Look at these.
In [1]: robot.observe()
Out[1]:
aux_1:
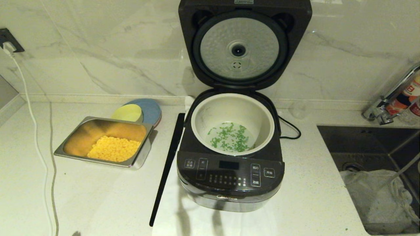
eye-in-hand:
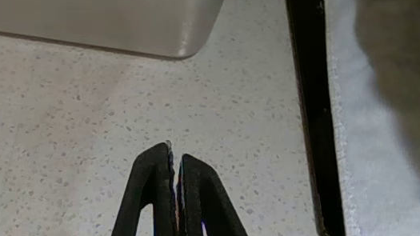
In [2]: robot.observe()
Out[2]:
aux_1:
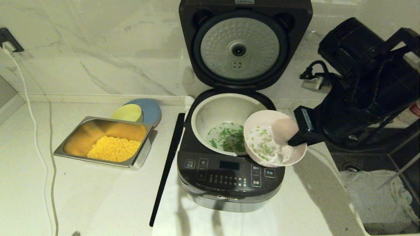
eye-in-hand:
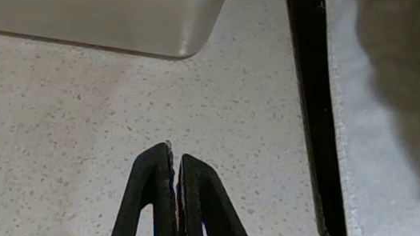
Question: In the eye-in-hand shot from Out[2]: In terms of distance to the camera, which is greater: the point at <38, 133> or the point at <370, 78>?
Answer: The point at <370, 78>.

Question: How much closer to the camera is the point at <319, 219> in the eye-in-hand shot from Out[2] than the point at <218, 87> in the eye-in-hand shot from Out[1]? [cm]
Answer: 6.4cm.

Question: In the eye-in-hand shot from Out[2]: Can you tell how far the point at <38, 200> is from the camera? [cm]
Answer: Around 31.5cm.

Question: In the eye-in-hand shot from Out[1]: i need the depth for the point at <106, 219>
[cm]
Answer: Around 31.9cm.

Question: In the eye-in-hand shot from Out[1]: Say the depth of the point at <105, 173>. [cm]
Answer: Around 34.0cm.

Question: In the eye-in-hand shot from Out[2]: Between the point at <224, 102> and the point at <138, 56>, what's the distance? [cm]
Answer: Around 7.8cm.

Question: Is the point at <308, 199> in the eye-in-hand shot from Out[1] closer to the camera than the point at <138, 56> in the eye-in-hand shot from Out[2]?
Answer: Yes.

